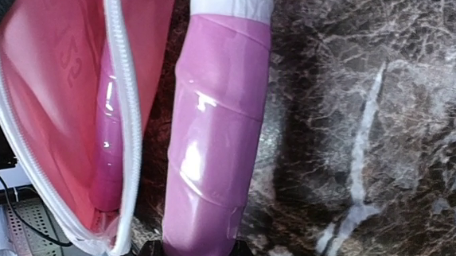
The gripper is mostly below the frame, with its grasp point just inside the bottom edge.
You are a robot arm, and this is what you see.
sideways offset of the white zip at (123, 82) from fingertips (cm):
3 left
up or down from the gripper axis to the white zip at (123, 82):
up
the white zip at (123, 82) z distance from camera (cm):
10
